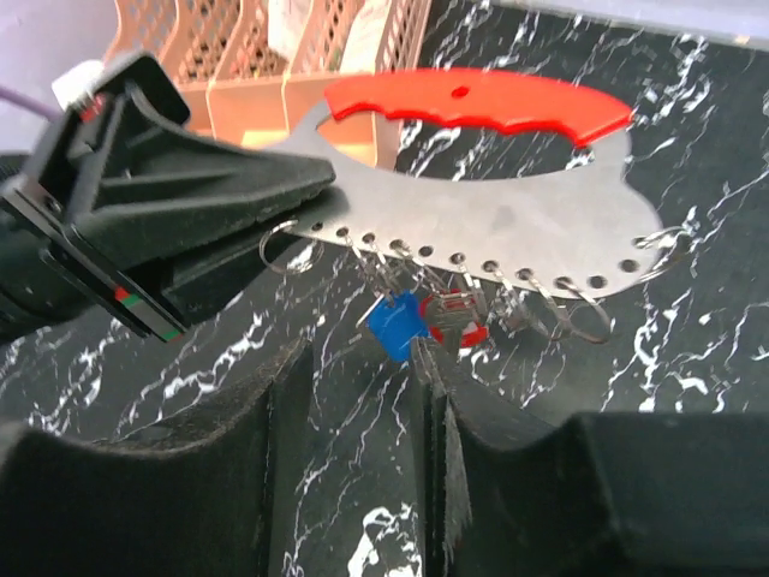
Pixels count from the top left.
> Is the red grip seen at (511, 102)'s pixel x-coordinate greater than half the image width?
yes
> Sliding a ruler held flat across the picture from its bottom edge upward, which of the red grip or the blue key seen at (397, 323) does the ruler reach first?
the blue key
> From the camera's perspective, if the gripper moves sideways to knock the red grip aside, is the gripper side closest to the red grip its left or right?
right
